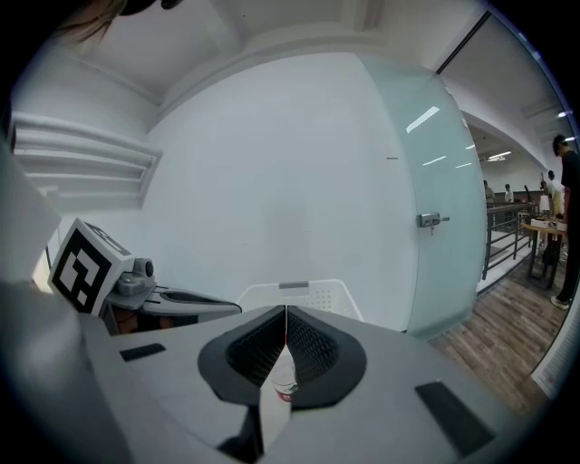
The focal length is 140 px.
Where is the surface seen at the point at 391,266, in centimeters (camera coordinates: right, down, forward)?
(67.5, 18.9, 75.6)

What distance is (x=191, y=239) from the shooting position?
3.157 ft

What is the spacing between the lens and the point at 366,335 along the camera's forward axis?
0.186 ft

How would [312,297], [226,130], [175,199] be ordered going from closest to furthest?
[312,297], [226,130], [175,199]

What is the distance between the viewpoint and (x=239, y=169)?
0.82 m

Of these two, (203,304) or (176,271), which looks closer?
(203,304)

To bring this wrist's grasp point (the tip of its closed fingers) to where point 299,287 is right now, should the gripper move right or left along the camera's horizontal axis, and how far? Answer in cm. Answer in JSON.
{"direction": "right", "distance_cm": 3.8}

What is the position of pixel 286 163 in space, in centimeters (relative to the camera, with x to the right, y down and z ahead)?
(-0.6, -44.8, 77.0)

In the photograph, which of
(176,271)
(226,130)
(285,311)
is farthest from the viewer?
(176,271)

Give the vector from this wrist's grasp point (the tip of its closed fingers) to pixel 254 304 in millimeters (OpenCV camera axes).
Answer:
(-87, 136, 251)

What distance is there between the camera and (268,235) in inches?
33.58

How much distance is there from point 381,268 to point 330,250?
14.26 inches

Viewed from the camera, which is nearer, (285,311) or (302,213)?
(285,311)

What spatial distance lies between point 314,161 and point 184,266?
1.30 metres

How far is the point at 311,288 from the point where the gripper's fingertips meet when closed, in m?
0.26

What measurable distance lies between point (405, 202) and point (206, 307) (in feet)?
3.38

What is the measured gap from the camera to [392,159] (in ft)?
2.16

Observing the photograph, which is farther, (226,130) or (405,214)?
(226,130)

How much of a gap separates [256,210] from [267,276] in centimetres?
44.0

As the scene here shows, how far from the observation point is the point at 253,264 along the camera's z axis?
0.90 meters

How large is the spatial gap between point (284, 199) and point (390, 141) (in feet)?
2.57

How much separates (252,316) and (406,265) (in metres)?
1.05

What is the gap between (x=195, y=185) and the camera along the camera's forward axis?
888 millimetres

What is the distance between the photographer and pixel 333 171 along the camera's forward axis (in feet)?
2.41

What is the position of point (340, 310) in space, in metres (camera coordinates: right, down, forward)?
(0.131, 0.182, 0.308)

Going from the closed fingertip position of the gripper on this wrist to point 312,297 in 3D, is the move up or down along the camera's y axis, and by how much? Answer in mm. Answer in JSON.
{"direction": "down", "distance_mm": 107}

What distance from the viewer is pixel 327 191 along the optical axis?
760mm
